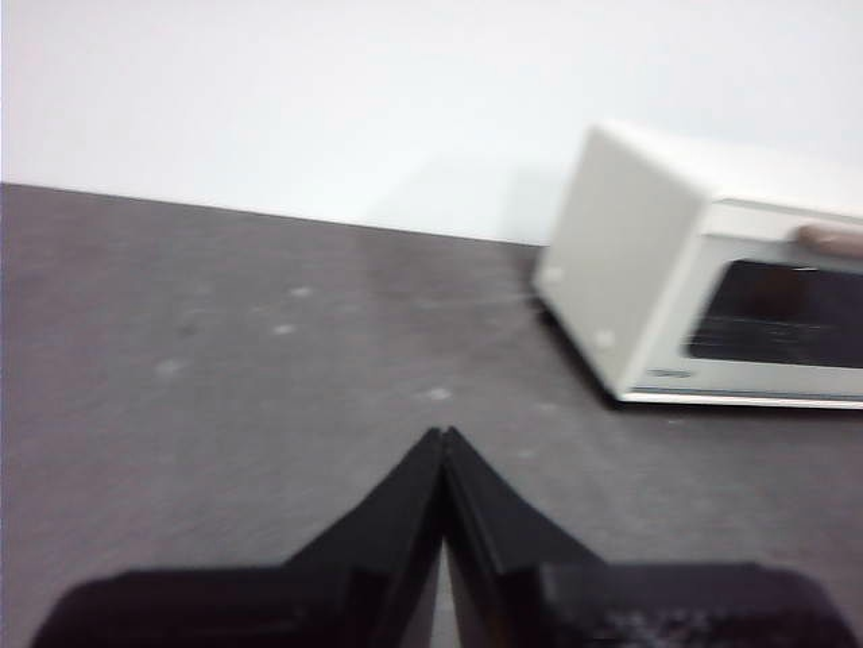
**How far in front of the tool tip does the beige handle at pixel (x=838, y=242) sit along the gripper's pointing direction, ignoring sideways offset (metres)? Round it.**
About 0.31 metres.

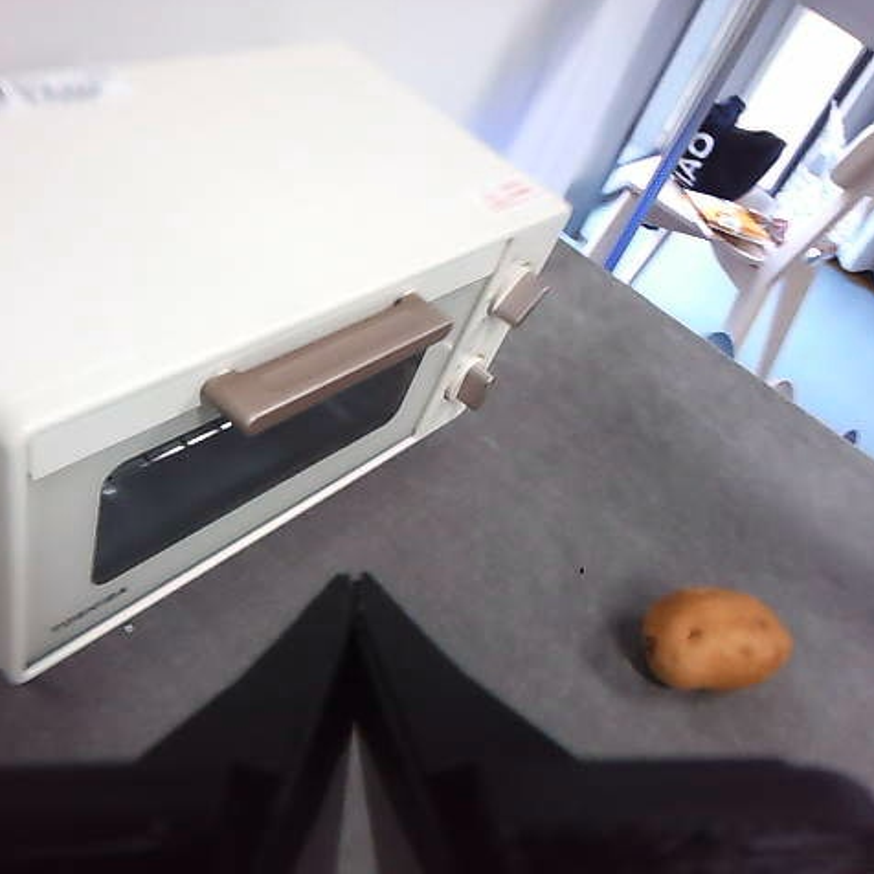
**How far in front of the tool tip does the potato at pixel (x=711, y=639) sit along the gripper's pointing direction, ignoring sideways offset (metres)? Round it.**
About 0.32 metres.

